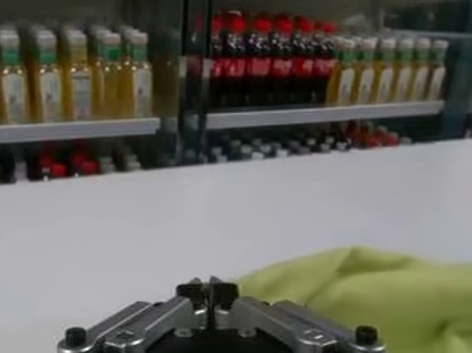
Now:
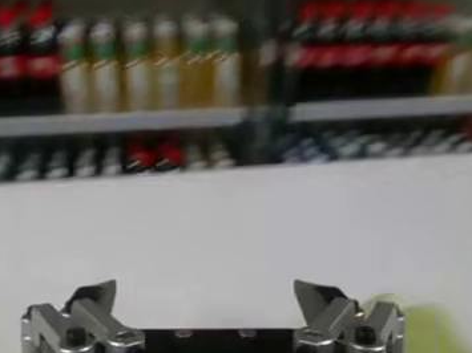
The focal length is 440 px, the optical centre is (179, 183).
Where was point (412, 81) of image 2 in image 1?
[310, 92]
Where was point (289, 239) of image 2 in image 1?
[237, 231]
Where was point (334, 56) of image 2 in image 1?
[242, 67]
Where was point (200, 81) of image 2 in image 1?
[113, 91]
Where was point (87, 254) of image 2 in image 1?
[30, 260]
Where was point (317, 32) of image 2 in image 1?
[226, 45]
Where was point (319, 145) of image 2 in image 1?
[229, 154]
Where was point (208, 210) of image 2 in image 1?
[151, 209]
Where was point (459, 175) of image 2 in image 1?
[370, 168]
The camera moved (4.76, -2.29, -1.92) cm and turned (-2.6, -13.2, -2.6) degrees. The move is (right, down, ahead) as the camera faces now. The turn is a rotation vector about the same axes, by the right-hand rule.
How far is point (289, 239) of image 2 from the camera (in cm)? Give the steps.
Match in image 1: (237, 231)
Lens distortion: small
With the camera's turn undone = (237, 231) rotated by (2.6, 13.2, 2.6) degrees = (343, 218)
Shift in x = 343 - 289 = 54 px
Pixels from centre = 343 - 179 = 164 px
Depth = (focal length × move right - pixels from centre × move ahead) / shift = (440 × 4.76 - 164 × (-1.92)) / 54 = (2094.4 - (-314.88)) / 54 = 2409.28 / 54 = 44.6 cm
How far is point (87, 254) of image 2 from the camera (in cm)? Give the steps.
Match in image 1: (30, 260)
Lens distortion: small
With the camera's turn undone = (30, 260) rotated by (2.6, 13.2, 2.6) degrees = (134, 232)
Shift in x = 134 - 87 = 47 px
Pixels from centre = 134 - 179 = -45 px
Depth = (focal length × move right - pixels from centre × move ahead) / shift = (440 × 4.76 - (-45) × (-1.92)) / 47 = (2094.4 - 86.4) / 47 = 2008 / 47 = 42.7 cm
